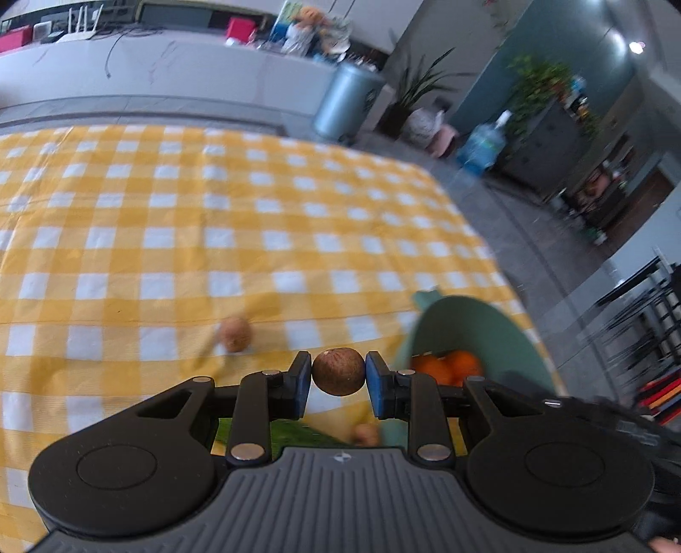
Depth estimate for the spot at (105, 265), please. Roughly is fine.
about 9 in
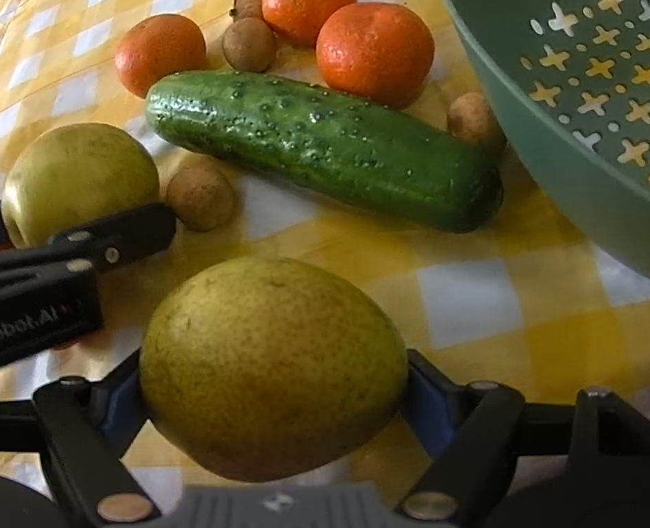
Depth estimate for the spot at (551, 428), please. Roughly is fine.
about 3 in
